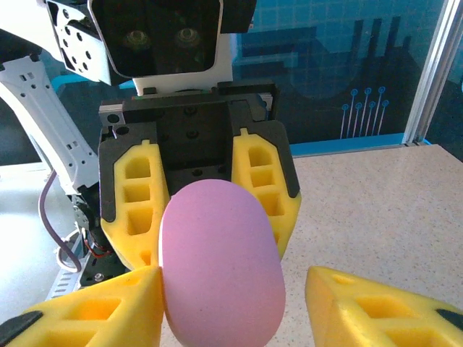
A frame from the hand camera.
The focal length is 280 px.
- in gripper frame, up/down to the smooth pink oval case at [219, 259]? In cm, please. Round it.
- up 1cm
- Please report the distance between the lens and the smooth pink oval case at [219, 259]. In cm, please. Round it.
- 9cm
